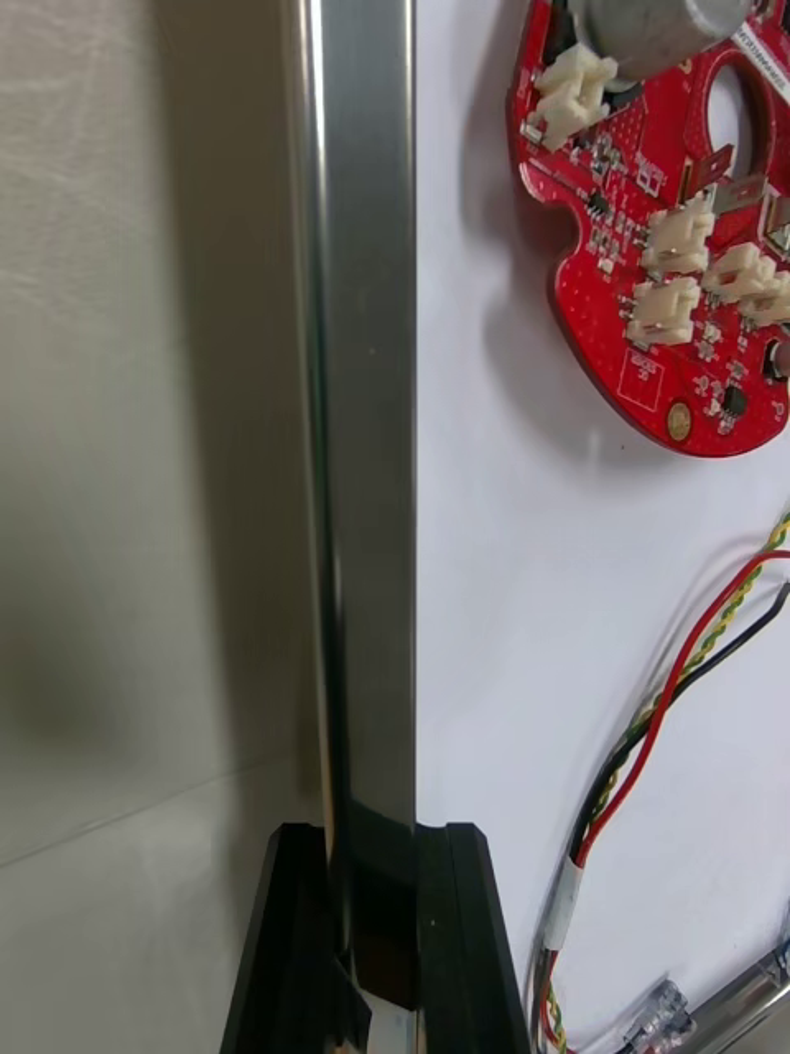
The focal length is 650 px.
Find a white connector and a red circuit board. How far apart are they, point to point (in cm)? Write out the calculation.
White connector: at (571, 93), depth ≈ 8.8 cm
Red circuit board: at (657, 144), depth ≈ 10.6 cm
Difference across the image ≈ 2.0 cm
Depth difference = 10.6 − 8.8 = 1.8 cm
Distance = √(difference across the image² + depth difference²) = √(2.0² + 1.8²) = 2.7 cm
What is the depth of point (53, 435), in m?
0.077
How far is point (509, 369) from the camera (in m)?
0.108
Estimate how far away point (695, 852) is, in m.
0.195
